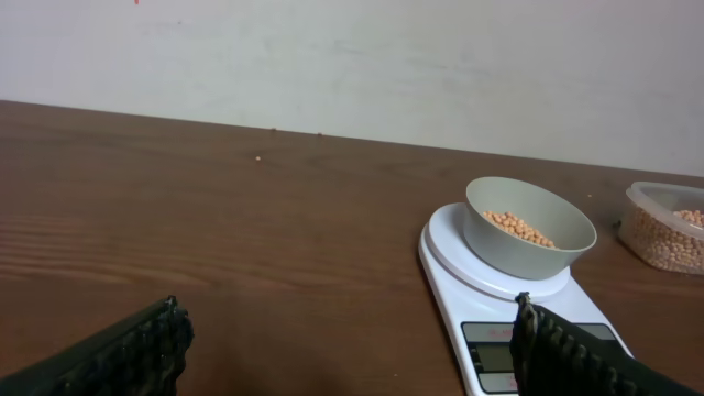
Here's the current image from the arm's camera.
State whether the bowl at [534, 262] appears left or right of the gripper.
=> The bowl at [534, 262]? right.
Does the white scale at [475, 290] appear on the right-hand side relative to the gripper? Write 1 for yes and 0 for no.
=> 1
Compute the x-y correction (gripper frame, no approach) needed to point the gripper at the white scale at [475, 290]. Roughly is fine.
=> It's 11 cm right and 14 cm down in the gripper's frame.
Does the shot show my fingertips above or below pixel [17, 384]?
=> The fingertips appear above pixel [17, 384] in the shot.
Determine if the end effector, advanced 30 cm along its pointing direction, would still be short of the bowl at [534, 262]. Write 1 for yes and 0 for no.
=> 0
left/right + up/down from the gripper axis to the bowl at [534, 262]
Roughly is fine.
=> The alignment correction needed for the bowl at [534, 262] in the gripper's own frame is 15 cm right and 11 cm down.
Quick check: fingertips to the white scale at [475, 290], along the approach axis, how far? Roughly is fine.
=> The white scale at [475, 290] is 18 cm ahead.
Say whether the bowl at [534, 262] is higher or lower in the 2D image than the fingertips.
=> The bowl at [534, 262] is higher in the 2D image.
